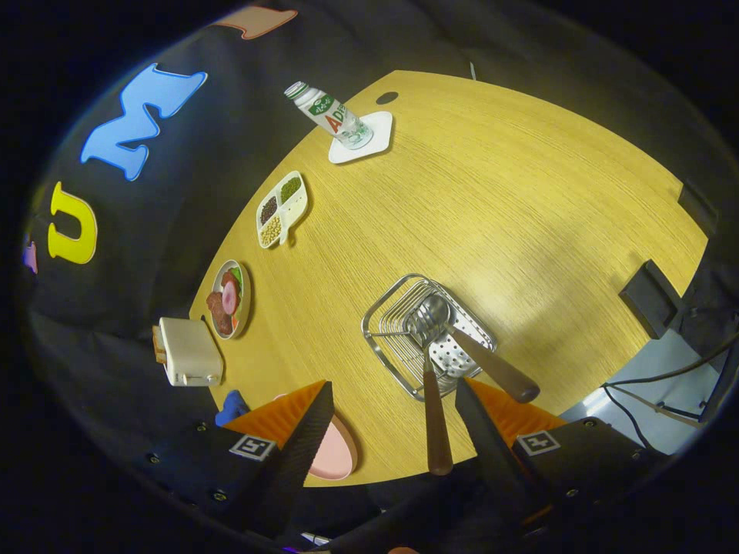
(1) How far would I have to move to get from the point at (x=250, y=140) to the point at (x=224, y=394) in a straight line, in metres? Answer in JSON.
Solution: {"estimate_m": 0.813}
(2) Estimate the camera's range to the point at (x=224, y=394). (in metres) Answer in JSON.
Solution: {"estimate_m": 0.567}
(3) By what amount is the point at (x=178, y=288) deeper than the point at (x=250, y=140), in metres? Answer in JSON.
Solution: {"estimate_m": 0.223}
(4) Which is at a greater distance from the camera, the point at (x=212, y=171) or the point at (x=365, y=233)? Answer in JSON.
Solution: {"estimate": "point at (x=212, y=171)"}
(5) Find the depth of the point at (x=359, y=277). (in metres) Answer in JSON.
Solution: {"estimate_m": 0.364}
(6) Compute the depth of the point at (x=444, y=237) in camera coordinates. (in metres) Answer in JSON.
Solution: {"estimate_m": 0.300}
